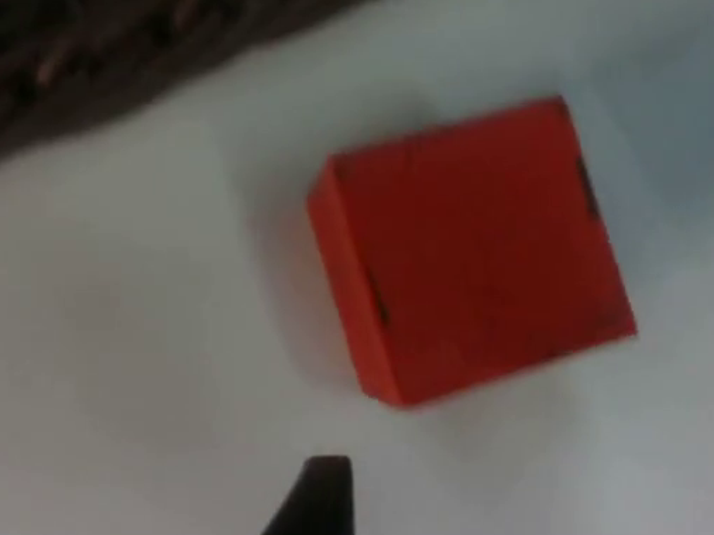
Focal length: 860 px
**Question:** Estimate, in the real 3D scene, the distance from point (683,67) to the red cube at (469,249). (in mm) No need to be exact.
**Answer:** 103

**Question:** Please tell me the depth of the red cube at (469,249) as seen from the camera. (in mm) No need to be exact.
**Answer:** 164

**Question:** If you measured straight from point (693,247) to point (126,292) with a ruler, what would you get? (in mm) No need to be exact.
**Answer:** 142

